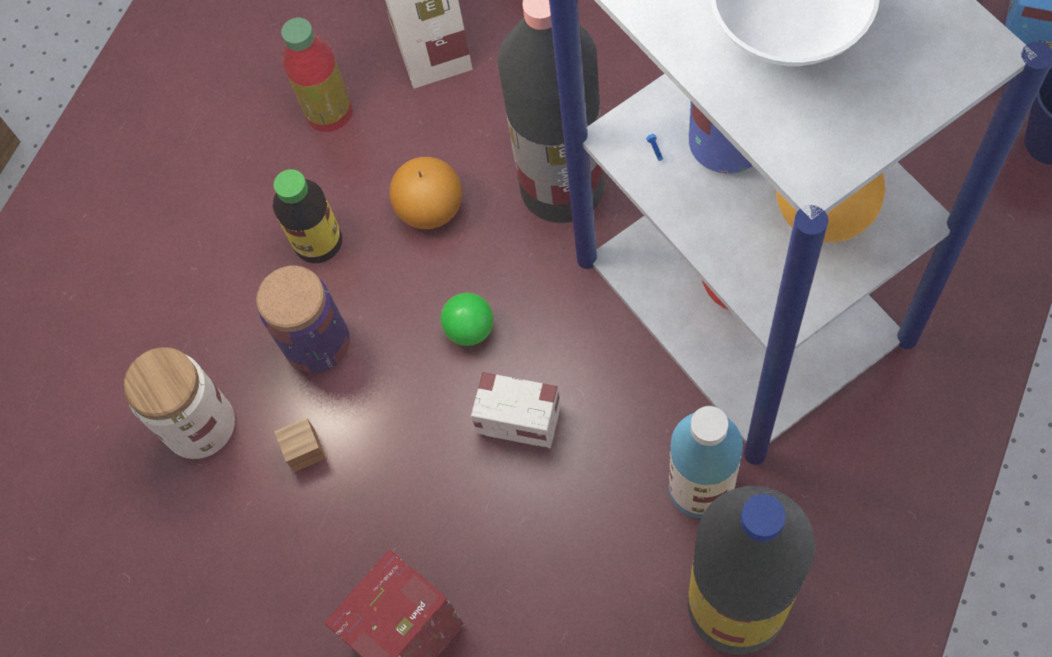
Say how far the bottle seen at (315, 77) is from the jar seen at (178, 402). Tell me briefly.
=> The distance is about 36.7 centimeters.
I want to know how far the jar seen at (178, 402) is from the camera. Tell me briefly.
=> Roughly 121.4 centimeters from the viewpoint.
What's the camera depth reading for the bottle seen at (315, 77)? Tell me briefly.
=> 136.7 centimeters or so.
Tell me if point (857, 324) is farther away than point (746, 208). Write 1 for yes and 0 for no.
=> 1
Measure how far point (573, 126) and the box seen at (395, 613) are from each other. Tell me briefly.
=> About 43.1 centimeters.
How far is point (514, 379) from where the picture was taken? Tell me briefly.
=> Close to 127.3 centimeters.
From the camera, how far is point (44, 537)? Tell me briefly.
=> Maybe 130.7 centimeters.
